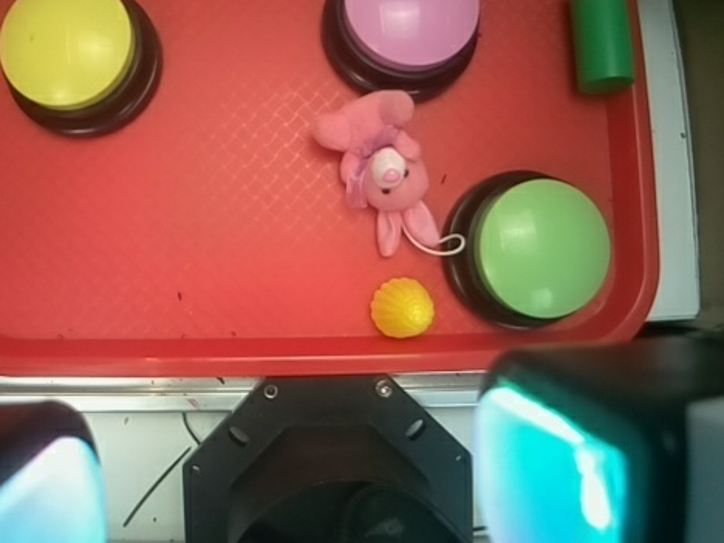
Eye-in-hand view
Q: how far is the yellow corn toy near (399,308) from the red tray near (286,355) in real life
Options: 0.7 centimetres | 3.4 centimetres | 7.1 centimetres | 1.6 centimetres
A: 7.1 centimetres
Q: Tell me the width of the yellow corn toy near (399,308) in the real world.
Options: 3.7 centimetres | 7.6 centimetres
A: 3.7 centimetres
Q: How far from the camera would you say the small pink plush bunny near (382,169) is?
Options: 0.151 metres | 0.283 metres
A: 0.283 metres
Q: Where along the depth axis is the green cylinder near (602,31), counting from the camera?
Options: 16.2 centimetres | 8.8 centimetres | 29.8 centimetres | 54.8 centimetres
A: 29.8 centimetres
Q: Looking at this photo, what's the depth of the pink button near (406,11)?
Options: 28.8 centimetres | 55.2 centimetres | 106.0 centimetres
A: 28.8 centimetres
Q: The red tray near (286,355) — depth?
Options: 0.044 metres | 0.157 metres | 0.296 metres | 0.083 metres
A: 0.296 metres
